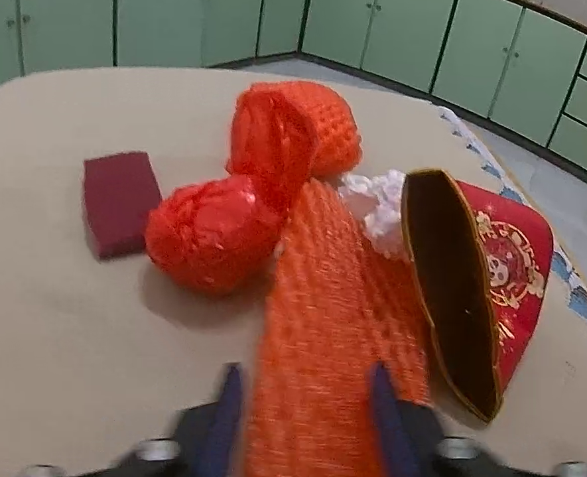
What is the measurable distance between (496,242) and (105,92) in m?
0.361

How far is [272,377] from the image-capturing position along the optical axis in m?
0.114

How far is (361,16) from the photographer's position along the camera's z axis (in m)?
2.154

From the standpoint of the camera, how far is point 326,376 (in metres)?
0.115

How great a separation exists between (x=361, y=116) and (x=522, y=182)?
59.83 inches

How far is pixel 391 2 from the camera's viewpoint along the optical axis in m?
2.000

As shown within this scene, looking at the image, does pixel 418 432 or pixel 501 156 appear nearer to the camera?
pixel 418 432

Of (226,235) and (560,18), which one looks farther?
(560,18)

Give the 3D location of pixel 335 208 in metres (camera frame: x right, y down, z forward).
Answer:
(0.017, -0.012, 0.164)

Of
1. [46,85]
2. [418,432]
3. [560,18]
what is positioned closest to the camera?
[418,432]

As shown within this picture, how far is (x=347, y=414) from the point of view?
0.349 feet

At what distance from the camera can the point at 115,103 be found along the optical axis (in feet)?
1.073

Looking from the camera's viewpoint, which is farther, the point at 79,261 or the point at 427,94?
the point at 427,94

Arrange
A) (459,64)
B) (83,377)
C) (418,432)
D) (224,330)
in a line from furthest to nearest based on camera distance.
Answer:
(459,64)
(224,330)
(83,377)
(418,432)

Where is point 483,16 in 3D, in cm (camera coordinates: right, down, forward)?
(97.6, -118.4, 173.3)

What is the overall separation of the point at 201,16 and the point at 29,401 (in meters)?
2.037

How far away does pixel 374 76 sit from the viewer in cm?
229.5

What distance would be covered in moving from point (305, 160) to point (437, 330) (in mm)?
82

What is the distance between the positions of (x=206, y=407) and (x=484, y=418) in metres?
0.110

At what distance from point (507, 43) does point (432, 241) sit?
2166 mm

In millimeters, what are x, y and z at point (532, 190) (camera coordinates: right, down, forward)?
(1021, -224, 1521)

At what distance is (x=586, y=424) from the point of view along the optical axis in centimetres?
13.3

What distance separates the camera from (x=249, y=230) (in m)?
0.149
